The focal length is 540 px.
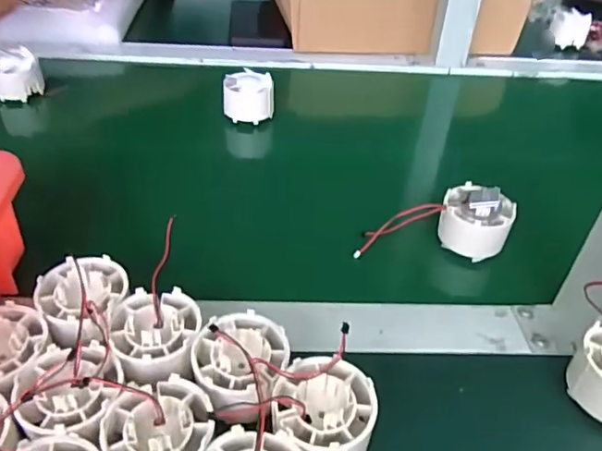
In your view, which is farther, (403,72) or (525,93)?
(525,93)

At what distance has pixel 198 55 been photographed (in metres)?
0.70

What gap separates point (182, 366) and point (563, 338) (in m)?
0.24

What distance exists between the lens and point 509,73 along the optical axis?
2.338 ft

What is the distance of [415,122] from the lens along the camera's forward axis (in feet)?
2.51

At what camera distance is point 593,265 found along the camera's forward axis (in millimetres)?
326

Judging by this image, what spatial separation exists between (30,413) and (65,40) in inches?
21.28

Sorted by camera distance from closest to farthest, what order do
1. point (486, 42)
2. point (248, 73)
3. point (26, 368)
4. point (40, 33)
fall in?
point (26, 368) < point (248, 73) < point (40, 33) < point (486, 42)

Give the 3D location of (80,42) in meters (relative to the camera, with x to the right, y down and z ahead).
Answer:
(-0.276, -0.230, 0.677)

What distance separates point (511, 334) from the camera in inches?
13.92

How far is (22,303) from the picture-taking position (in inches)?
12.32

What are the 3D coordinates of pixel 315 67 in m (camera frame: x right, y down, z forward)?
(0.019, -0.205, 0.697)

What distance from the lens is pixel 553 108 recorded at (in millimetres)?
789

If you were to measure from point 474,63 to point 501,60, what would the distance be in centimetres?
3.9

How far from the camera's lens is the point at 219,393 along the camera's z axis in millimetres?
273

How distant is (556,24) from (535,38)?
5.42 inches

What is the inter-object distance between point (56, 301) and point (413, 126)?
577mm

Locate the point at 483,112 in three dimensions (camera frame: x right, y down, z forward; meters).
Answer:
(0.279, -0.173, 0.826)

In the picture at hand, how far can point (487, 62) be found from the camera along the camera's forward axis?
2.376 ft

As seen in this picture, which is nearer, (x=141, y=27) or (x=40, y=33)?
(x=40, y=33)

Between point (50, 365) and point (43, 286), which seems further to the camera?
point (43, 286)

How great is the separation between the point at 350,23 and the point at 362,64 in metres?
0.06

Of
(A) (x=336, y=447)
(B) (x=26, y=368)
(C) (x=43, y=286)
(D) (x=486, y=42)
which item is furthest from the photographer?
(D) (x=486, y=42)
